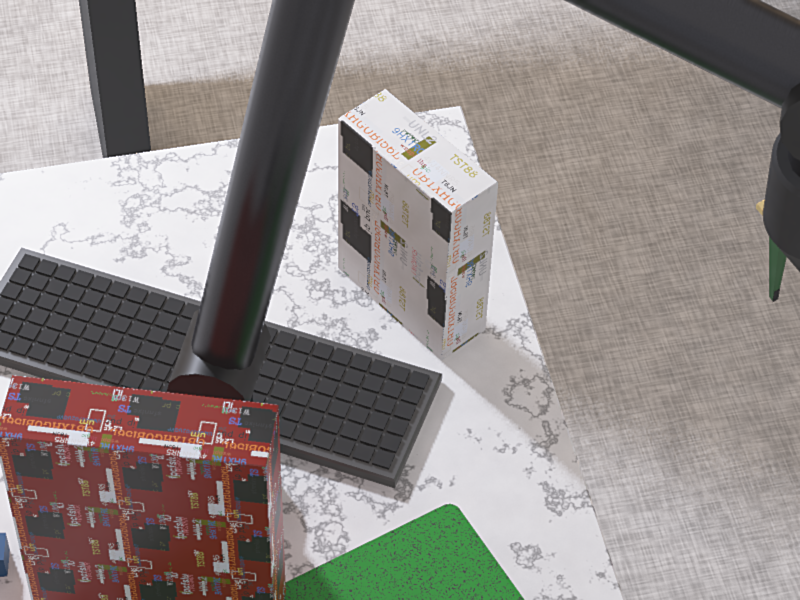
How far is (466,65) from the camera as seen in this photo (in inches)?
131.09

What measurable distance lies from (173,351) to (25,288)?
163 mm

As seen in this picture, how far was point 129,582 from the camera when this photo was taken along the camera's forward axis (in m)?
1.72

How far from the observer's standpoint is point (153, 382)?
1937 millimetres

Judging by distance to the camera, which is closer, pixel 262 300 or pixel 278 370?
pixel 262 300

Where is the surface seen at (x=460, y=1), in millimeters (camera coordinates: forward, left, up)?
(3421, -99, 487)

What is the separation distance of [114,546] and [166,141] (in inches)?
62.91

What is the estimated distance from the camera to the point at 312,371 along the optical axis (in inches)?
76.74

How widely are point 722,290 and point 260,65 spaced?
5.663 ft

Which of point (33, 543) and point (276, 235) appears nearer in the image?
point (276, 235)

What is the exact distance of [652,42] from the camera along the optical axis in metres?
1.28

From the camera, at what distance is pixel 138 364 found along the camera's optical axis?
195.0 centimetres

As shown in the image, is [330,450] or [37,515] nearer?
[37,515]

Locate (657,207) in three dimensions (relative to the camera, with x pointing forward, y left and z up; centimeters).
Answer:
(315.0, -38.7, 13.9)

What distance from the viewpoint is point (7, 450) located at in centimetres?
159.2

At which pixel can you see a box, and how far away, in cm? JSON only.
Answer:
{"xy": [415, 223], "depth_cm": 187.5}

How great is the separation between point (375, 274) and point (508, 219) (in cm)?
115.6

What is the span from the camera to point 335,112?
3259 millimetres
